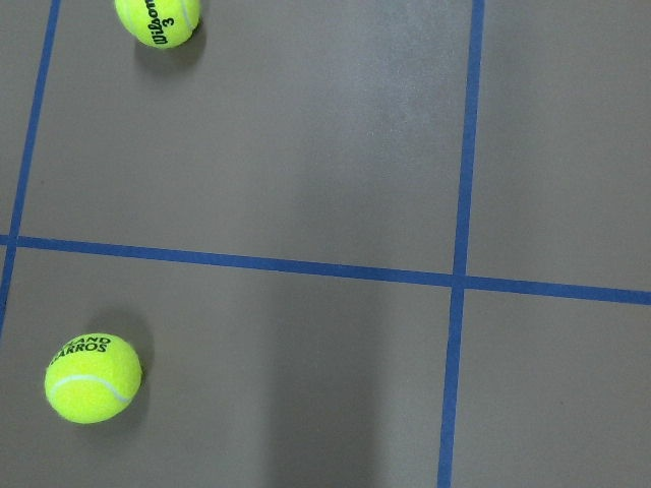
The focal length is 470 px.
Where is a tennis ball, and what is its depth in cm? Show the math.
Location: (94, 375)
Edges: (62, 347), (123, 408)
Size in the image = sqrt((123 - 62)^2 + (408 - 347)^2) = 86 px
True size ≈ 6.6 cm
Depth = focal length * true size / size in the image = 470 * 6.6 / 86 = 36.1 cm
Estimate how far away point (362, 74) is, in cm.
40.6
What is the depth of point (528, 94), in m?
0.384
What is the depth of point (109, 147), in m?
0.432
